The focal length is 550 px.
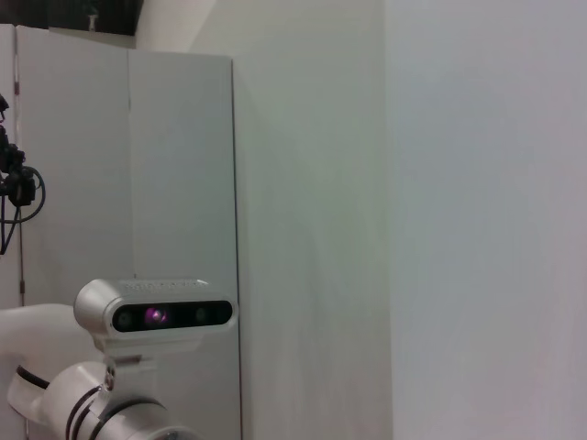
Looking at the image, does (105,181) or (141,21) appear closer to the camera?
(105,181)

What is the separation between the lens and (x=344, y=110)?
1.23 meters

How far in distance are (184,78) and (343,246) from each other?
3.318 ft

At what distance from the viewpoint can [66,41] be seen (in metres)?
1.82

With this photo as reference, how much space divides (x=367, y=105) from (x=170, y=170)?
1009 mm

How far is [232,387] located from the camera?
208.8cm

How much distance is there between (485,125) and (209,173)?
1458 millimetres

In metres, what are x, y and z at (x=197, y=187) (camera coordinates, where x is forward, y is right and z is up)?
(1.994, -0.366, 0.122)

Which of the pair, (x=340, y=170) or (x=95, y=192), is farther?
(x=95, y=192)

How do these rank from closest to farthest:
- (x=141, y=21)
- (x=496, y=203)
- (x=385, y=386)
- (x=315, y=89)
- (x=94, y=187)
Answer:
(x=496, y=203) < (x=385, y=386) < (x=315, y=89) < (x=94, y=187) < (x=141, y=21)

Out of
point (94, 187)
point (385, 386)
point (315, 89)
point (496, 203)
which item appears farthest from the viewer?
point (94, 187)

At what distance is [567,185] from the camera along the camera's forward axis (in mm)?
543

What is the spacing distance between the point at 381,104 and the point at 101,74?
1148mm

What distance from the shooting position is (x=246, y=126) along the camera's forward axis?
6.220 feet

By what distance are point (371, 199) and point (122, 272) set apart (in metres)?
1.12

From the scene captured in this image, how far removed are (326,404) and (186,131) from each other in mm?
1075

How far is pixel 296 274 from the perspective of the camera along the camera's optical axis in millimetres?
1528

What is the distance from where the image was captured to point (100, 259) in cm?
190.4

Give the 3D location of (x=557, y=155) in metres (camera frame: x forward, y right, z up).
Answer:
(0.554, 0.254, 0.065)

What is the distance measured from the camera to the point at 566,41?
54.3cm

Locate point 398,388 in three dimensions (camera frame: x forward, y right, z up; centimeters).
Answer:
(83.3, 14.7, -24.9)

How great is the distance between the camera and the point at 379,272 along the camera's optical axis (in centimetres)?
112.0

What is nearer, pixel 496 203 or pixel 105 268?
pixel 496 203
